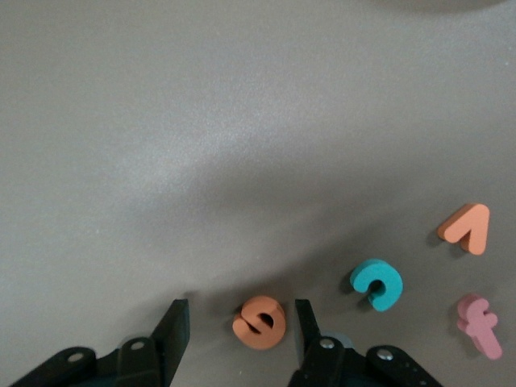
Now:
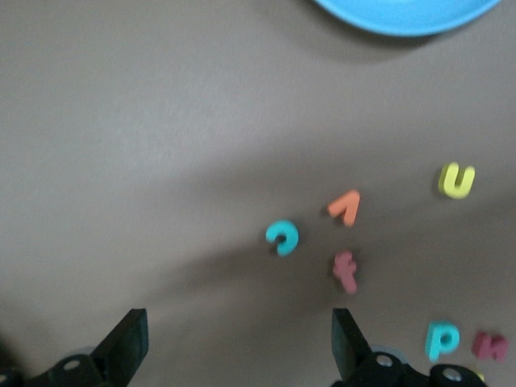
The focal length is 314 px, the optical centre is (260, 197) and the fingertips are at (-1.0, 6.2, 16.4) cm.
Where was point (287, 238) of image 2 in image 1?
[386, 285]
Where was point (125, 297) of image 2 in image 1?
out of view
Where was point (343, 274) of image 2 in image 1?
[478, 331]
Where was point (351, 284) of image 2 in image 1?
[491, 345]
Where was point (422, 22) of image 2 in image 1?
out of view
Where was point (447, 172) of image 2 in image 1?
out of view
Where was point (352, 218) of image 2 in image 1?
[481, 245]
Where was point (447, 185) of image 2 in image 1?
out of view
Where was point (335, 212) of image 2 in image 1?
[454, 239]
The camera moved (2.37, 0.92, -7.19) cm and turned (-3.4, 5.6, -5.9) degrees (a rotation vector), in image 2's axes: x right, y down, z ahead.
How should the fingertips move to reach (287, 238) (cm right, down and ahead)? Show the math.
Same point in image 1: (386, 285)
Lens distortion: small
Corrected for the turn = (386, 285) rotated by (3.4, -5.6, 5.9) degrees = (342, 273)
Disparity in x = 342 − 287 = 55 px
Pixels from centre = 342 − 260 = 82 px
Depth = (focal length × move right − pixels from centre × move ahead) ÷ disparity = (314 × 2.37 − 82 × (-7.19)) ÷ 55 = (744.18 − (-589.58)) ÷ 55 = 1333.76 ÷ 55 = 24.3 cm
Right of the camera = (x − centre x) × depth ÷ focal length = (287 − 260) × 24.3 ÷ 314 = 2.1 cm
Down from the camera = (y − centre y) × depth ÷ focal length = (238 − 197) × 24.3 ÷ 314 = 3.2 cm
Offset = (right, down, depth) − fingertips = (2.1, 3.2, 24.3) − (-1.0, 6.2, 16.4) = (3.1, -3.0, 7.9) cm
Would the fingertips close on that exact spot? no
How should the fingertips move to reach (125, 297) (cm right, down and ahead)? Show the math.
Same point in image 1: out of view, so can't triangulate
Depth by eye ≈ 24.4 cm
Right of the camera ≈ -10.6 cm
Down from the camera ≈ 7.9 cm
Offset = (right, down, depth) − fingertips = (-10.6, 7.9, 24.4) − (-1.0, 6.2, 16.4) = (-9.6, 1.7, 8.0) cm
Would the fingertips close on that exact spot? no
